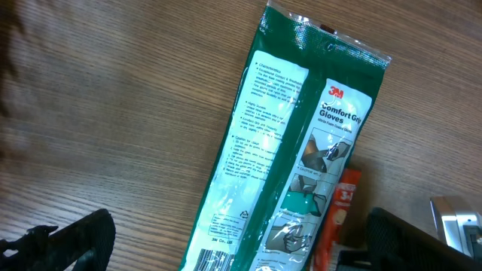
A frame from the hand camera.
Does the package at column 310, row 83 appear on the right-hand side relative to the gripper?
Answer: Yes.
In the wrist camera image, does the gripper need to move up or down to point straight at the package at column 310, row 83?
Answer: Up.
The package at column 310, row 83: how far in front of the fingers, along the direction the hand points, in inches? Roughly is fine.
Answer: About 6 inches.
